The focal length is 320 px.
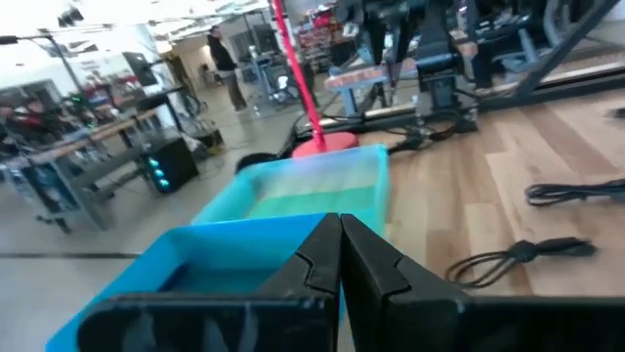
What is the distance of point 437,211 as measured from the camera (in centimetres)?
41.2

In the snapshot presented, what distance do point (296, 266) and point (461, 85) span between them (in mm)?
740

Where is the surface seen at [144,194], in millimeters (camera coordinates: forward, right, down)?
(3890, -2111, 184)

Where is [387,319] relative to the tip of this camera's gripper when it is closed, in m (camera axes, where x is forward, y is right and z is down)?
(-0.049, 0.004, 0.008)

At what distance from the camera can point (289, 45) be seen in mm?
653

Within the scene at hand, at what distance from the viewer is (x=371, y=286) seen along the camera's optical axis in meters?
0.068

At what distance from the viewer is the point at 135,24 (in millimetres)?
4478

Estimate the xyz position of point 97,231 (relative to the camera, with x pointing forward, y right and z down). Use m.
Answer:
(3.192, -2.217, 0.530)

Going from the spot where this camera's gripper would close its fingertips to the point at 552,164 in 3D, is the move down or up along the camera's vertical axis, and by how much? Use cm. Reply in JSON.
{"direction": "up", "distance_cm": 3.9}

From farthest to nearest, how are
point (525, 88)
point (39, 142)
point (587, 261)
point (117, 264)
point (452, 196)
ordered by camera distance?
point (39, 142), point (117, 264), point (525, 88), point (452, 196), point (587, 261)

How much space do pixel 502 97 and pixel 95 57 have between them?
4715 mm

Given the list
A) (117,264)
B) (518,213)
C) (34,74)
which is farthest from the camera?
(34,74)

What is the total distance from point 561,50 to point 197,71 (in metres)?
5.298

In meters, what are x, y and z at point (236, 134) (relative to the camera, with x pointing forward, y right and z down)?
(5.192, -1.278, -0.733)

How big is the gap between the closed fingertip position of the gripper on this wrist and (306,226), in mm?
244

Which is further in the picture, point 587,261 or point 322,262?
point 587,261

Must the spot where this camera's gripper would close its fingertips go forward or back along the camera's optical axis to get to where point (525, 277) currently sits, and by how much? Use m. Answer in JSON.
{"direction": "forward", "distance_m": 0.174}

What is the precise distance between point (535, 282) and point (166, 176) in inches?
148.96

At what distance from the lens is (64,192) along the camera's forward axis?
317.4cm

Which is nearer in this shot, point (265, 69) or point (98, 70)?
point (98, 70)

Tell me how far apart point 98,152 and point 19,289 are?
4.735 ft

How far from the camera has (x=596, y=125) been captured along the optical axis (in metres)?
0.492

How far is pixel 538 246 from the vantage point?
0.291 metres

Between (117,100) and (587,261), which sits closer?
(587,261)

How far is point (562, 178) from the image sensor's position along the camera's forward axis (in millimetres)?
396

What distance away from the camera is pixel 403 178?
0.516 meters

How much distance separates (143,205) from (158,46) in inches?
105.61
